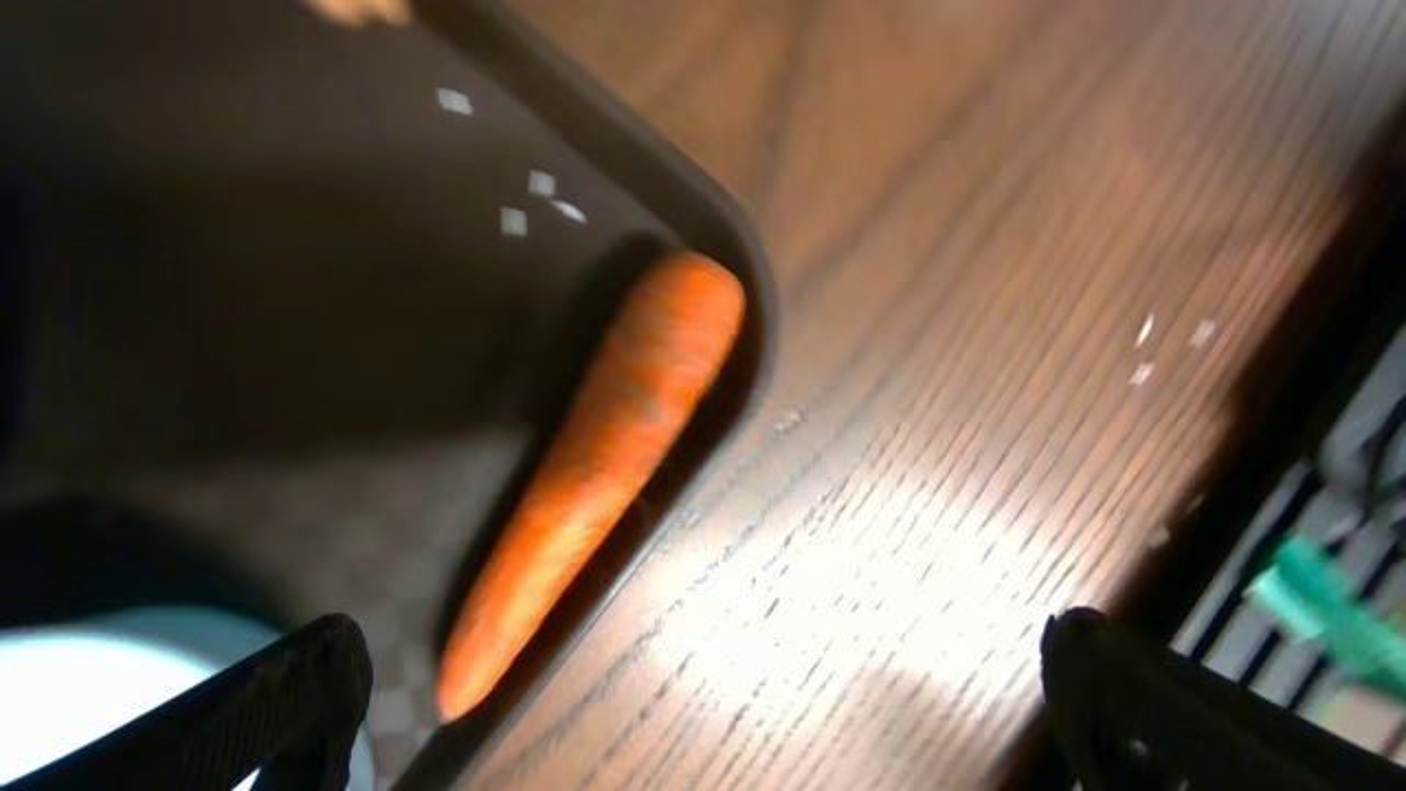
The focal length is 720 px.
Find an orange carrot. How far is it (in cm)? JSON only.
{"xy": [671, 332], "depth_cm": 17.7}
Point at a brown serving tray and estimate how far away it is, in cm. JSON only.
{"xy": [310, 343], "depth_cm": 18.8}
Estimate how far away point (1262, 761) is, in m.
0.060
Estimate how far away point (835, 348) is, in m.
0.216
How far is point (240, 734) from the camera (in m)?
0.070
